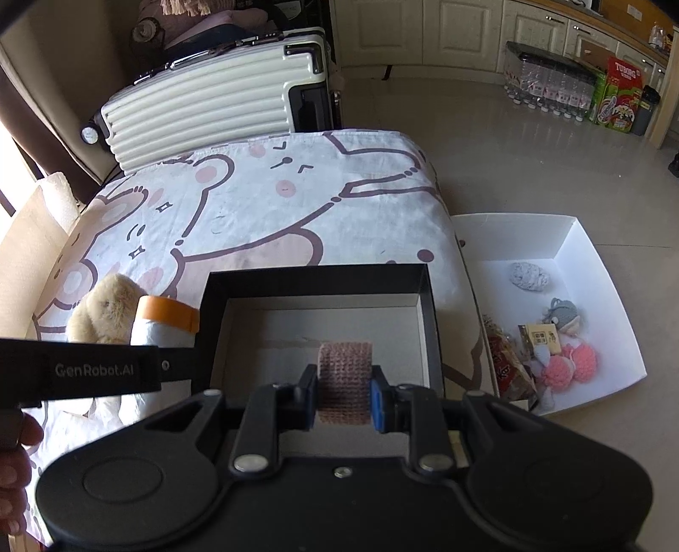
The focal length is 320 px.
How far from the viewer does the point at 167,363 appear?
5.49 inches

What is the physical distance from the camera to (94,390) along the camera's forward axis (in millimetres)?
80

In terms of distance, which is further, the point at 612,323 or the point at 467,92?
the point at 467,92

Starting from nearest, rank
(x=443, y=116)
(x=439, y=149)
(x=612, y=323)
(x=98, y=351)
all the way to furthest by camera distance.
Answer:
(x=98, y=351)
(x=612, y=323)
(x=439, y=149)
(x=443, y=116)

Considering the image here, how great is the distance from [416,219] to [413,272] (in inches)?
5.68

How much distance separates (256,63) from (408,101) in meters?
0.754

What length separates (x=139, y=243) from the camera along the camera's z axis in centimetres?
41.9

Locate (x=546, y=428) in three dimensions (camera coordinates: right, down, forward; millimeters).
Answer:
(49, 33, 61)

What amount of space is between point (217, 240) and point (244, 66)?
0.312 metres

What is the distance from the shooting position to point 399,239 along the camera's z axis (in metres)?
0.373

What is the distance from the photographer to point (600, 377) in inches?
14.94

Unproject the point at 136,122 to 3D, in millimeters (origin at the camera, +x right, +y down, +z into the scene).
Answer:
(-420, -344, 458)

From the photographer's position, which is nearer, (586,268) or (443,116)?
(586,268)

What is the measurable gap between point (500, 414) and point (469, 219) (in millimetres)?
455

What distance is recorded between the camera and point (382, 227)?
384 millimetres

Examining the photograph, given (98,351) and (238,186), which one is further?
(238,186)

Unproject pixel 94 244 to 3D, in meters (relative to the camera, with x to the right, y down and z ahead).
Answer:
(-0.467, -0.092, 0.444)

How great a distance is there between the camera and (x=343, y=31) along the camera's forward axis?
952 millimetres

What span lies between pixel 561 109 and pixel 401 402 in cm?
145.9

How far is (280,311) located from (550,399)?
1.311 feet

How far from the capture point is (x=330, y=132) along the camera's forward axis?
51.2 cm

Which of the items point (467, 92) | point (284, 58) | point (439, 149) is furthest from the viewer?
point (467, 92)

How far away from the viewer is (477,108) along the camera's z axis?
0.945 meters
